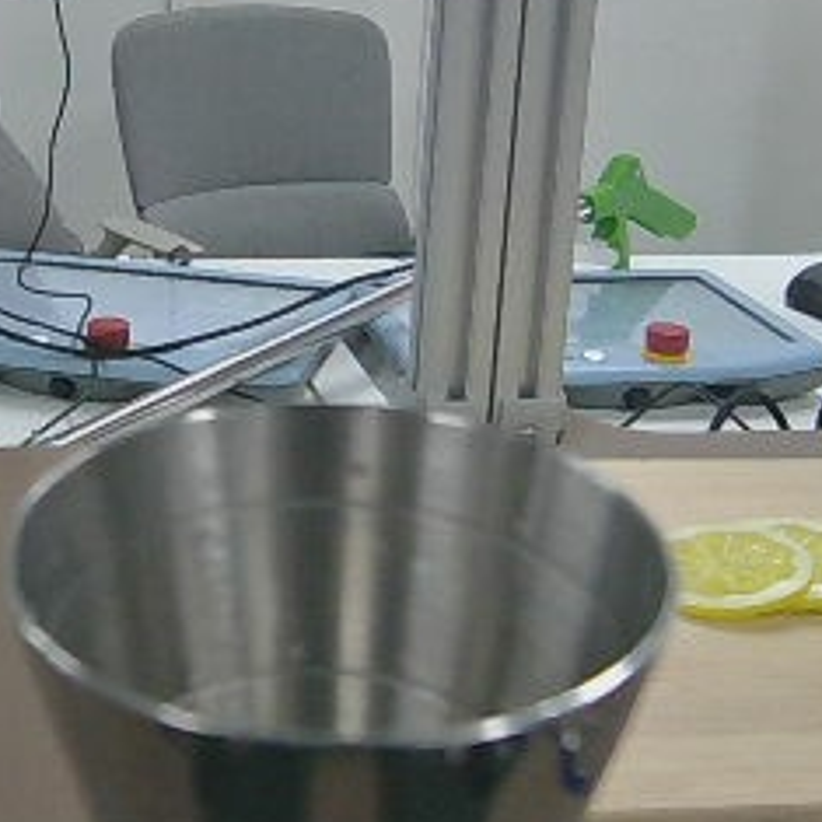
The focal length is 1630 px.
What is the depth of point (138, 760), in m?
0.169
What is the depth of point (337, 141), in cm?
229.3
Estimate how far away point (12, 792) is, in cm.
45.3
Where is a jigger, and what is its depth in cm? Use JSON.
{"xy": [344, 645], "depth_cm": 21.2}
